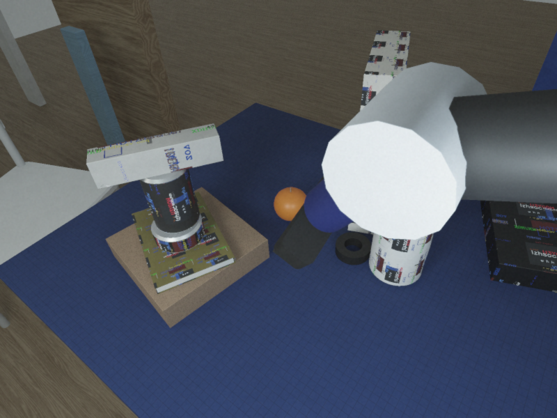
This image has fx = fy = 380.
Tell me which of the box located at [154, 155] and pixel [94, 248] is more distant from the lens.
Pixel [94, 248]

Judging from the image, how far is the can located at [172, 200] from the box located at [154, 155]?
7.6 cm

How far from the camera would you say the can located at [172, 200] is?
57.6 cm

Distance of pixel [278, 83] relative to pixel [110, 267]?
238.9 cm

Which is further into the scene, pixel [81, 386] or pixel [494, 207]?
Pixel [81, 386]

